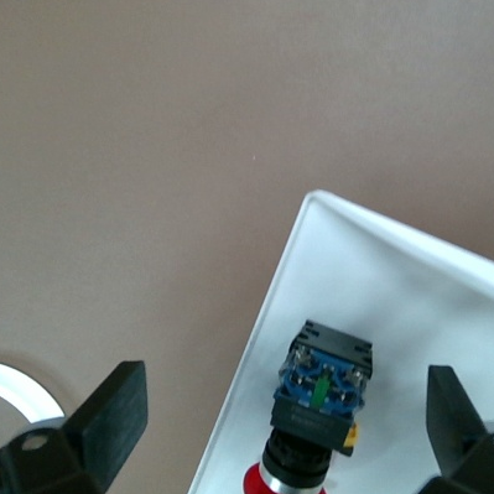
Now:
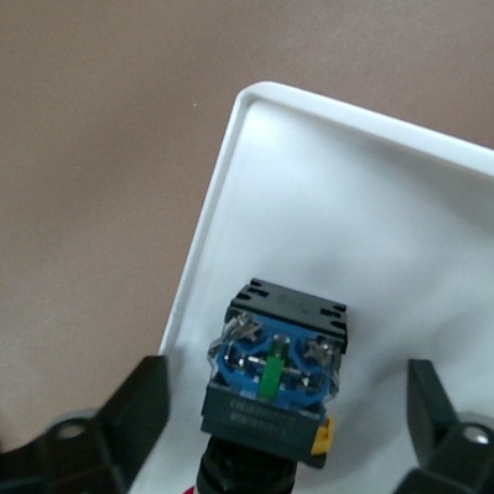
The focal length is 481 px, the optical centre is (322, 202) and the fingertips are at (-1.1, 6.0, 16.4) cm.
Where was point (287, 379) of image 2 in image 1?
[330, 394]
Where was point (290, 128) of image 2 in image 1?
[339, 221]
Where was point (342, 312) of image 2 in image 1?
[369, 348]
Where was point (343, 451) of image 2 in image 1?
[366, 445]
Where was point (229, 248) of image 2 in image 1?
[291, 299]
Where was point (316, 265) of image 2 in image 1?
[352, 315]
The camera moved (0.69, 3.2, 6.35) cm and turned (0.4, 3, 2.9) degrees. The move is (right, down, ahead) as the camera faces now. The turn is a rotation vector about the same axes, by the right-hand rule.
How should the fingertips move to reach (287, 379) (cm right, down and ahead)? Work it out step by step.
In image 1: (330, 394)
Lens distortion: small
With the camera's turn undone = (330, 394) rotated by (-0.4, -3, -2.9) degrees = (315, 398)
Shift in x = 315 - 287 = 28 px
Pixels from centre = 315 - 322 = -7 px
Depth = (focal length * move right - pixels from centre * move ahead) / shift = (481 * 0.69 - (-7) * 6.35) / 28 = (331.89 - (-44.45)) / 28 = 376.34 / 28 = 13.4 cm
Right of the camera = (x - centre x) * depth / focal length = (287 - 322) * 13.4 / 481 = -1.0 cm
Down from the camera = (y - centre y) * depth / focal length = (379 - 202) * 13.4 / 481 = 4.9 cm
From the fingertips = (right, down, depth) - fingertips = (-1.0, 4.9, 13.4) - (-1.1, 6.0, 16.4) = (0.1, -1.1, -3.0) cm
If I closed now, would that point be between the fingertips? maybe
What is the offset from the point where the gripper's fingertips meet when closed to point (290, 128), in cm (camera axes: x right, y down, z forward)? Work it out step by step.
In image 1: (339, 221)
Lens distortion: small
With the camera's turn undone = (339, 221) rotated by (-0.4, -3, -2.9) degrees = (315, 224)
Shift in y = 224 - 128 = 96 px
Pixels from centre = 224 - 202 = 22 px
Depth = (focal length * move down - pixels from centre * move ahead) / shift = (481 * 3.2 - 22 * 6.35) / 96 = (1539.2 - 139.7) / 96 = 1399.5 / 96 = 14.6 cm
Right of the camera = (x - centre x) * depth / focal length = (290 - 322) * 14.6 / 481 = -1.0 cm
Down from the camera = (y - centre y) * depth / focal length = (128 - 202) * 14.6 / 481 = -2.2 cm
From the fingertips = (right, down, depth) - fingertips = (-1.0, -2.2, 14.6) - (-1.1, 6.0, 16.4) = (0.1, -8.2, -1.8) cm
If I closed now, would that point be between the fingertips? no
